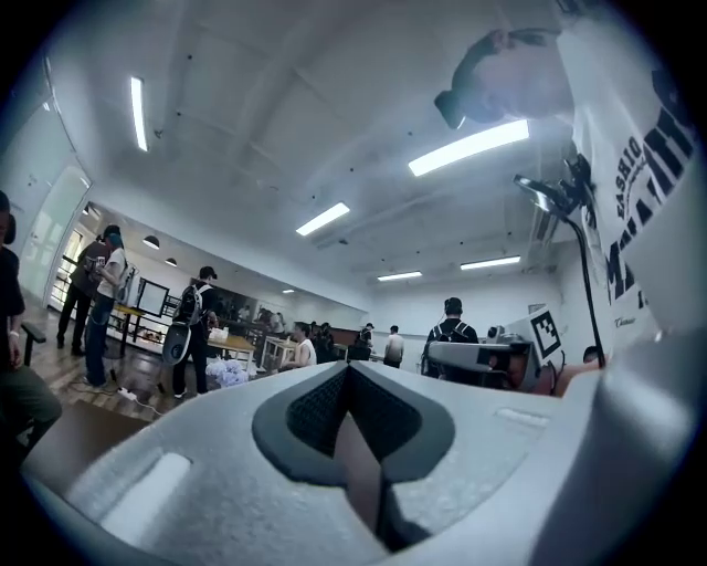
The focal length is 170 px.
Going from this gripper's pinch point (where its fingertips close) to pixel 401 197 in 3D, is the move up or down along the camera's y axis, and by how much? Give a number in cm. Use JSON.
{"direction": "up", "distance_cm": 156.2}

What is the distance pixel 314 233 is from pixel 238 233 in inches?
72.42

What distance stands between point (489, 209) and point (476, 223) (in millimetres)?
417

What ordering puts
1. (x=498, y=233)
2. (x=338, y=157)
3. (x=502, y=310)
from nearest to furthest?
1. (x=338, y=157)
2. (x=498, y=233)
3. (x=502, y=310)

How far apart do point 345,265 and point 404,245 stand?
7.054 feet

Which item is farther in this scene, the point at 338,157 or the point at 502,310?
the point at 502,310

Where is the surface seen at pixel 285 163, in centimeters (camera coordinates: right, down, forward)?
(-116.9, -209.8, 251.5)

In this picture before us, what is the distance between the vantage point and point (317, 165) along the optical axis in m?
2.509

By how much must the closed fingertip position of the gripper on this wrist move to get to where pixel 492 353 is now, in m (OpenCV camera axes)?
(0.151, 0.029, 0.037)

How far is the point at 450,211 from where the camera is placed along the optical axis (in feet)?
8.927

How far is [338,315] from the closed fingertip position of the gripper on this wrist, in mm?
6117

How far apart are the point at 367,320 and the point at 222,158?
604.6cm

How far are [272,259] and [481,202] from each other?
14.667ft

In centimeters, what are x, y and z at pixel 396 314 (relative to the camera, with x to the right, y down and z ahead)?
(145.9, 110.7, 529.7)

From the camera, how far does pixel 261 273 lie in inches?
139.51

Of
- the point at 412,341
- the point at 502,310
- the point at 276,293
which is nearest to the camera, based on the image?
the point at 502,310

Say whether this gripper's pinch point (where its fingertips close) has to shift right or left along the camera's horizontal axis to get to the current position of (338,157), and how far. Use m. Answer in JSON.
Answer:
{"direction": "left", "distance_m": 0.211}

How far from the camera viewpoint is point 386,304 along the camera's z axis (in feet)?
18.503

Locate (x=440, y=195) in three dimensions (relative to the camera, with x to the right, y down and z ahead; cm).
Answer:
(150.8, -145.3, 246.8)

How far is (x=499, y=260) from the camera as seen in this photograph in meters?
2.679

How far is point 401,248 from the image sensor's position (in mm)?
4039

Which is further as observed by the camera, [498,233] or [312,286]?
[312,286]

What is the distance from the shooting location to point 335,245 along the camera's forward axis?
178.06 inches

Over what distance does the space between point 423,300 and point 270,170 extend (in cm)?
509.2

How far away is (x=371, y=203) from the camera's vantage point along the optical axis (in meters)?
3.073

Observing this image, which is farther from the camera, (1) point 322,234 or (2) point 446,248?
(1) point 322,234

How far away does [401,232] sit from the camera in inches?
140.14
